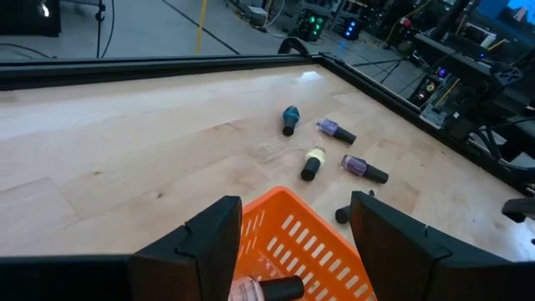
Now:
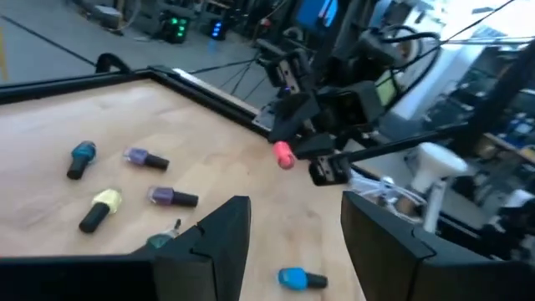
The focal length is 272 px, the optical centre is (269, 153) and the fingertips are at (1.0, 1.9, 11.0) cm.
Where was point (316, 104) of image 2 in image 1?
out of view
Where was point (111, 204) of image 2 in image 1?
[321, 161]
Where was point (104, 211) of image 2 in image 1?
[317, 166]
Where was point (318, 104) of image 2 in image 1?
out of view
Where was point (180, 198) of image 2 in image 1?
[372, 171]
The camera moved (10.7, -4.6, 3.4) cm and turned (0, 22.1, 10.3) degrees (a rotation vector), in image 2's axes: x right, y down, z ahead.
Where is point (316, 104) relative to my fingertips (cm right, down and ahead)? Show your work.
In image 1: out of view, so can't triangulate
Depth ≈ 31.7 cm
Right of the camera = (x − centre x) × depth ÷ focal length = (316 − 269) × 31.7 ÷ 272 = 5.5 cm
Down from the camera = (y − centre y) × depth ÷ focal length = (104 − 153) × 31.7 ÷ 272 = -5.7 cm
Offset = (right, down, depth) − fingertips = (5.5, -5.7, 31.7) − (1.0, 1.9, 11.0) = (4.5, -7.6, 20.7) cm
Between the fingers? no
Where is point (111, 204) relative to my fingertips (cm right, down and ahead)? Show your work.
In image 1: (321, 161)
Lens distortion: small
Without the rotation = (321, 161) rotated by (0, -22.1, -10.3) degrees = (216, 161)
Shift in x = 216 − 111 = 105 px
Pixels from centre = 216 − 269 = -53 px
Depth = (focal length × move right − pixels from centre × move ahead) ÷ shift = (272 × 10.7 − (-53) × 3.4) ÷ 105 = (2910.4 − (-180.2)) ÷ 105 = 3090.6 ÷ 105 = 29.4 cm
Right of the camera ≈ -17.3 cm
Down from the camera ≈ 5.6 cm
Offset = (right, down, depth) − fingertips = (-17.3, 5.6, 29.4) − (1.0, 1.9, 11.0) = (-18.3, 3.7, 18.4) cm
Between the fingers? no
